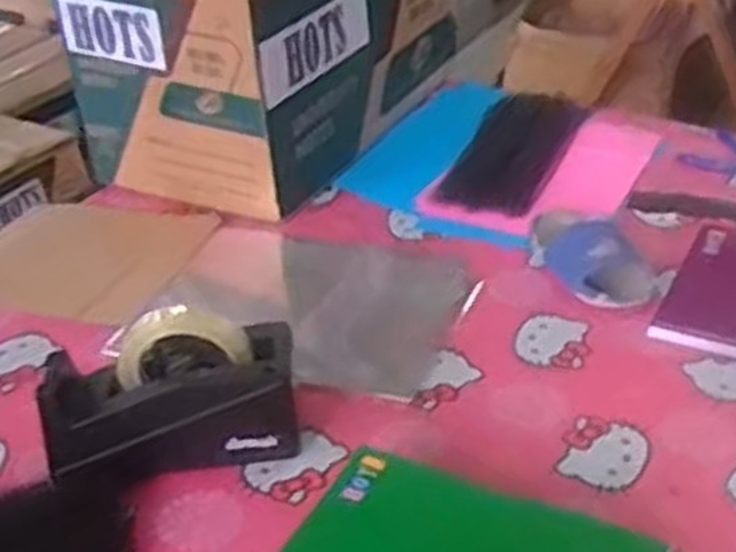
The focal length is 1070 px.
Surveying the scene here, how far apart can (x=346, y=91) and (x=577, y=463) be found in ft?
2.07

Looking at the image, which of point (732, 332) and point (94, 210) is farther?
point (94, 210)

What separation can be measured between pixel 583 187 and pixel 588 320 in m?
0.25

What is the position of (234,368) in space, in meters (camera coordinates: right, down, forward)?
(-0.107, 0.074, 0.894)

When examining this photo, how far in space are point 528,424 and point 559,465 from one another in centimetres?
5.3

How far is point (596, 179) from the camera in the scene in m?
1.28

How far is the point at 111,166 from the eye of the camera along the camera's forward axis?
55.11 inches

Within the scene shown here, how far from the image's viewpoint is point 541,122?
56.00 inches

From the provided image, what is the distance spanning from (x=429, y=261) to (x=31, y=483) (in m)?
0.50

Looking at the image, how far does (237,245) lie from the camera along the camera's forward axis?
3.939ft

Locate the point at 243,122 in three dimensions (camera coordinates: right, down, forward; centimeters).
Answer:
(-13.6, -17.1, 120.6)

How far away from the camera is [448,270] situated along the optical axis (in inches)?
48.37

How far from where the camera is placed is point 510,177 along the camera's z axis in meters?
1.37

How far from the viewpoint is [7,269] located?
121.9cm

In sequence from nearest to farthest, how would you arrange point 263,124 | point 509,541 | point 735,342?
point 509,541 < point 735,342 < point 263,124

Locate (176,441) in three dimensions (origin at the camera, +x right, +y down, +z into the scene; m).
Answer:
(-0.154, 0.135, 0.905)

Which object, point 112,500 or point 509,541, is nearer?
point 509,541

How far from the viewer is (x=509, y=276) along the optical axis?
1133 millimetres

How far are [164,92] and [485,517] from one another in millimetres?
686

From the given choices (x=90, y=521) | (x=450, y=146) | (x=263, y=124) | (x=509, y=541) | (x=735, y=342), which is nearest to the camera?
(x=509, y=541)

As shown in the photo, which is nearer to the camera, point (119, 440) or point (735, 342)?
point (119, 440)

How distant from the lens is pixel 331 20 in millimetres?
1257

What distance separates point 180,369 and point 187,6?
0.45m
